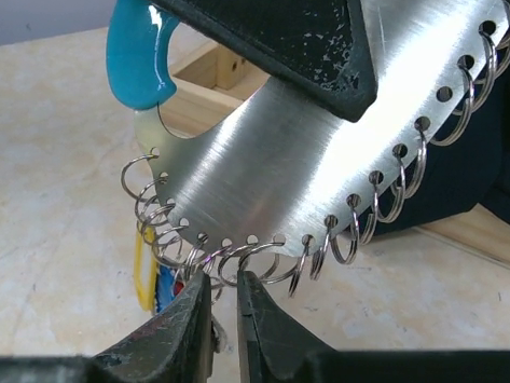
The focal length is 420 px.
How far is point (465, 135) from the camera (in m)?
0.293
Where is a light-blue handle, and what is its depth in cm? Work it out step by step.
Pixel: (140, 30)
Edge pixels: (106, 47), (167, 49)
Size in the image = √((167 - 106)² + (49 - 47)²) = 61 px
Actual size ≈ 2.2 cm
Distance = focal length × actual size / size in the image = 420 × 2.2 / 61 = 15.1 cm
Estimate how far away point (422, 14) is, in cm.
11.8
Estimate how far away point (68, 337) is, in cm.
27.0
